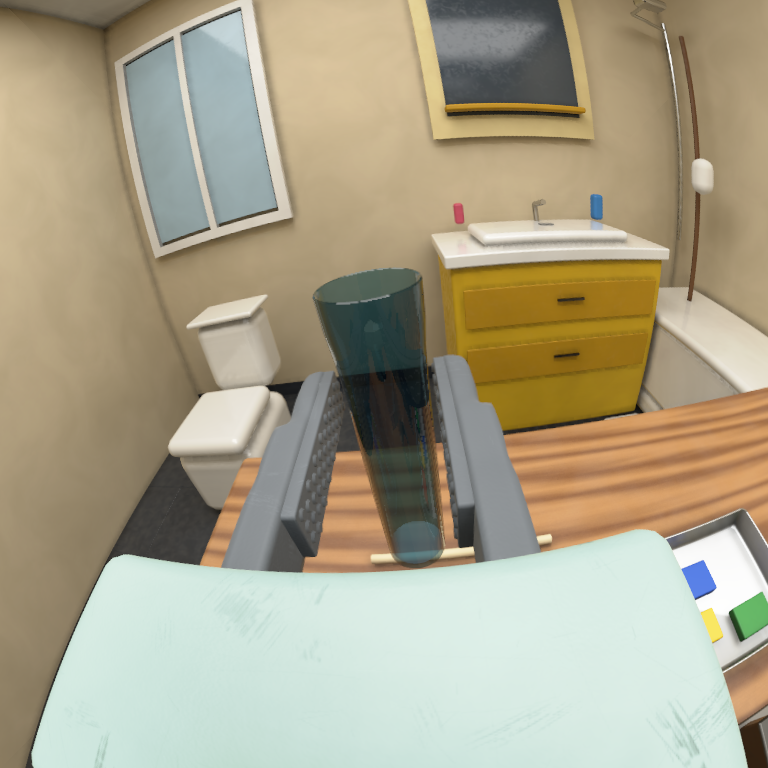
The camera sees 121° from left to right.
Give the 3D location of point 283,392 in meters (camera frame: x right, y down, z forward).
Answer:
(-0.637, 0.054, 2.255)

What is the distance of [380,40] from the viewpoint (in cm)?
118.6

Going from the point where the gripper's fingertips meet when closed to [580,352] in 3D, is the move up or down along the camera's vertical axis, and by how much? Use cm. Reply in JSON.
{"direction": "up", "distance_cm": 12.7}

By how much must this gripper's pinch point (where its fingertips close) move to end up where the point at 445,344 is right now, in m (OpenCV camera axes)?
(0.350, -0.217, 1.920)

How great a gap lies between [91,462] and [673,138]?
137.38 inches

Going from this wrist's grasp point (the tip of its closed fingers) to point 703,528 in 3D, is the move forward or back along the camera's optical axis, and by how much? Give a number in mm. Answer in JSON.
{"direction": "forward", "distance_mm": 112}

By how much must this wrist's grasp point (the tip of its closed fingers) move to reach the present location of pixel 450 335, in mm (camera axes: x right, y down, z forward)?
(304, -215, 1513)

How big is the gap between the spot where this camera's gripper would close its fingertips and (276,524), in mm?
80

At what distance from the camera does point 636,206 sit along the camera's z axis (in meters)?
1.53

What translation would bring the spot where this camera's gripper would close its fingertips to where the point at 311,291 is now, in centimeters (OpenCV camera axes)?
(-39.5, -49.4, 177.5)

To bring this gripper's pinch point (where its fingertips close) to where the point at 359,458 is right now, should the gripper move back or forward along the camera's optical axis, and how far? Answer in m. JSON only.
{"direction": "forward", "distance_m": 0.338}

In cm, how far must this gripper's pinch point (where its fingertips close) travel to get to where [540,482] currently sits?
33.1

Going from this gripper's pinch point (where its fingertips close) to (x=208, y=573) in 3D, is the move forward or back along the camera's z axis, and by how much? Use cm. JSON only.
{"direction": "back", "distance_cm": 9.3}

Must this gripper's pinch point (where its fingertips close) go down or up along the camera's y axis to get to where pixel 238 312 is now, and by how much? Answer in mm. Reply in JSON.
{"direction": "up", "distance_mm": 291}

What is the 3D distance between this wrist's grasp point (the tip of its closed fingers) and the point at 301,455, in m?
0.06

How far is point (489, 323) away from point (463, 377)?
52.59 inches

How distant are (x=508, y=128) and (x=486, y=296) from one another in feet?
2.99

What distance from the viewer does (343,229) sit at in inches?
67.97

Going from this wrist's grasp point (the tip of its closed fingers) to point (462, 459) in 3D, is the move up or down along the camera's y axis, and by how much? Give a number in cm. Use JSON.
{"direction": "down", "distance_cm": 2.4}

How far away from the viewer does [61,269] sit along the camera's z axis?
115.2 centimetres
